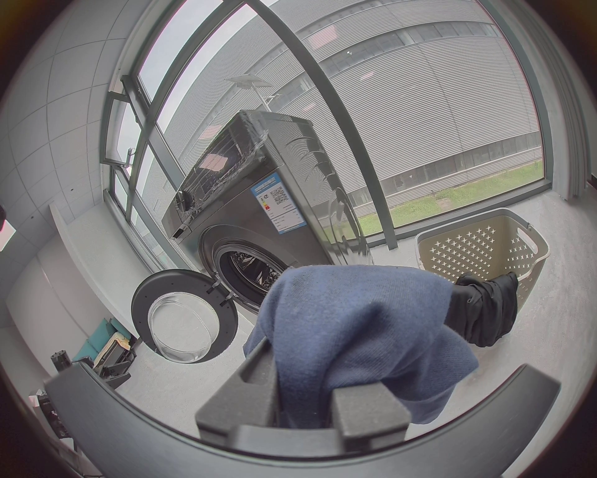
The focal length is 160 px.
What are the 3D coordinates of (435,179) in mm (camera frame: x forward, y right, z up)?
(767, 830, 357)

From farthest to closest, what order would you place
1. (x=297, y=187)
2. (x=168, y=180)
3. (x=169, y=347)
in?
(x=168, y=180), (x=169, y=347), (x=297, y=187)

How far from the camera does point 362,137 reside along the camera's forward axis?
2.612 feet

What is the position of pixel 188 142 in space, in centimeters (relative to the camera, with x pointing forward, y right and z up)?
(114.6, -100.1, 87.2)

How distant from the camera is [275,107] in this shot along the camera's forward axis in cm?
81.5

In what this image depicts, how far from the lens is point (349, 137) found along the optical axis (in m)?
0.695

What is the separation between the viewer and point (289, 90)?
73.5 centimetres

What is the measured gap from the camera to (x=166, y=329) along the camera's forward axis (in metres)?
0.470

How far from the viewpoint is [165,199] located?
1.674m

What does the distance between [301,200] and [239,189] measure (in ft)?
0.414

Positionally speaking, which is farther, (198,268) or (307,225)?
(198,268)

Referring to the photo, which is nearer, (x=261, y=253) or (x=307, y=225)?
(x=307, y=225)

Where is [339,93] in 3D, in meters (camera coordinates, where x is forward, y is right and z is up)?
(0.685, 0.221, 0.797)

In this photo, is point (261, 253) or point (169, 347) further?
point (169, 347)

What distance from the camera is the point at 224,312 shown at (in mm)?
591

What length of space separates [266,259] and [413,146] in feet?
3.220

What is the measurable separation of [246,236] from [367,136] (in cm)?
87.2

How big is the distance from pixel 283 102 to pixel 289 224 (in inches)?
36.32

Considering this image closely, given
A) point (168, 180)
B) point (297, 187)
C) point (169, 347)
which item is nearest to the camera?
point (297, 187)

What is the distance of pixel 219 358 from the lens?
868 millimetres

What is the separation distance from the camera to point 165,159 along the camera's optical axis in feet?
3.933

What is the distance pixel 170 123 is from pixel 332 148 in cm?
155.9

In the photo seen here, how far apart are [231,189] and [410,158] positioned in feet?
3.209
